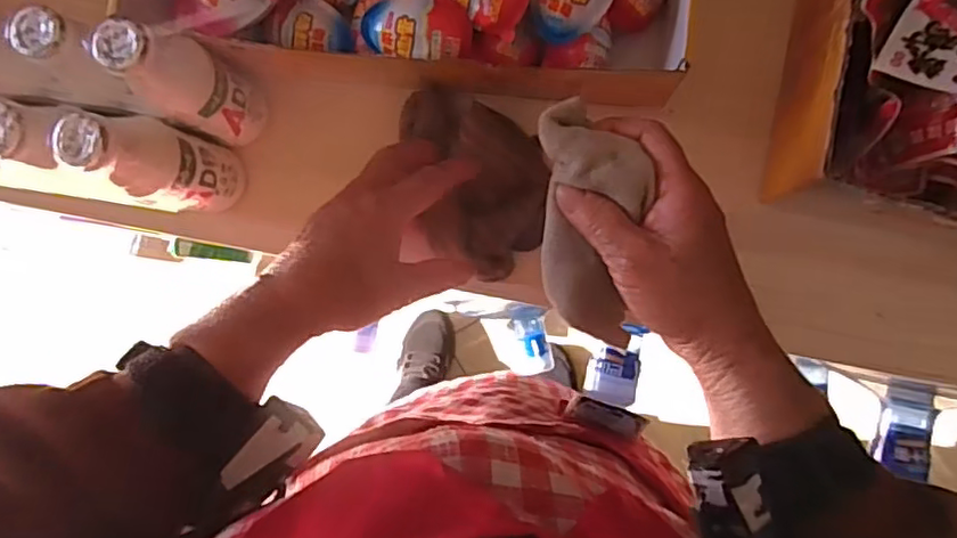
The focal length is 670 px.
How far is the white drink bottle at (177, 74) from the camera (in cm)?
43.5
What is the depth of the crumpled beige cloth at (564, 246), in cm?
38.0
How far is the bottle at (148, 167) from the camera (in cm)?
43.8
